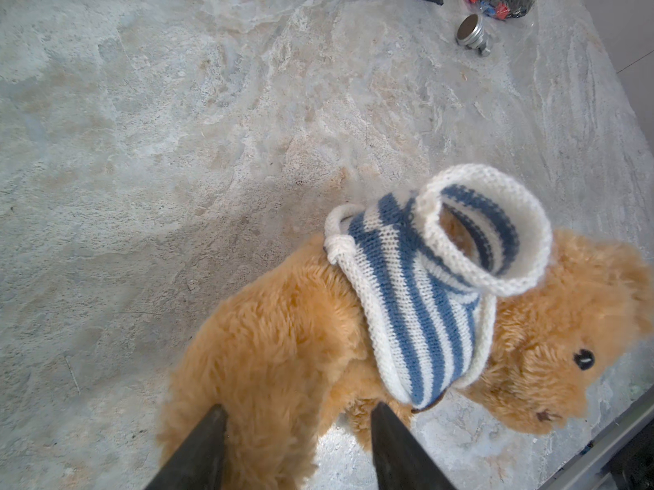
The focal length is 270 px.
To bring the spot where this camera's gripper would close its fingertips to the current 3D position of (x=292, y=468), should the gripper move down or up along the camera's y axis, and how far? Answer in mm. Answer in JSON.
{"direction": "down", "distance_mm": 18}

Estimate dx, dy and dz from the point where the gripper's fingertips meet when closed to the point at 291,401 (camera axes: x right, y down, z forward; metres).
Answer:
(-0.002, -0.003, 0.005)

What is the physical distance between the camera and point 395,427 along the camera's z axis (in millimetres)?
77

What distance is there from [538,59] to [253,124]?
0.432 metres

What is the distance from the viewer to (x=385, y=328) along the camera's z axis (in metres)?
0.120

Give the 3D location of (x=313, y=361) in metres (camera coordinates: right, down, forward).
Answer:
(-0.006, 0.043, 0.105)

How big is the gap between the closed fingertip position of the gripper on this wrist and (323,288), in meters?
0.048

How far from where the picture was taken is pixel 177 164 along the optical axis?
208 mm

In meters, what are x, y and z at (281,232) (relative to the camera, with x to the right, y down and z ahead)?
(-0.039, -0.009, 0.228)

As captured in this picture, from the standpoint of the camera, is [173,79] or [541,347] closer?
[541,347]

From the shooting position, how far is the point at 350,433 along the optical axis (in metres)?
0.212

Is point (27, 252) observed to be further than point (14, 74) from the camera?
No

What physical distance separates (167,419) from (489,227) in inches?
5.70

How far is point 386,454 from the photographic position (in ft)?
0.247

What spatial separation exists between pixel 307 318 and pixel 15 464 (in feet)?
0.643

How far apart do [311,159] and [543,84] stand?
1.239 ft

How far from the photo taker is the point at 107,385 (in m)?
0.158

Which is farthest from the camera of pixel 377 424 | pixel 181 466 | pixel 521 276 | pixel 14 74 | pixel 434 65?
pixel 434 65

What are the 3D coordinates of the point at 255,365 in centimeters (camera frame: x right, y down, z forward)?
(-2.6, 4.1, 9.5)

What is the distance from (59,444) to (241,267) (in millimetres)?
150

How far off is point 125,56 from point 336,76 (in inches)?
7.39

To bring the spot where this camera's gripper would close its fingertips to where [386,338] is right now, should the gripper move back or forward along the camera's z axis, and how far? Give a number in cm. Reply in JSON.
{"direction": "forward", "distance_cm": 3.0}

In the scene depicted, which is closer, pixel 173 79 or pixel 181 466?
pixel 181 466

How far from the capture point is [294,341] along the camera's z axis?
0.343ft

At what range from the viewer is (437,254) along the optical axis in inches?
4.38

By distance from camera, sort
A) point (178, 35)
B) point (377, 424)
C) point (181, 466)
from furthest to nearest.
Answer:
point (178, 35) > point (377, 424) > point (181, 466)

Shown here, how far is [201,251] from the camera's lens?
20.0 centimetres
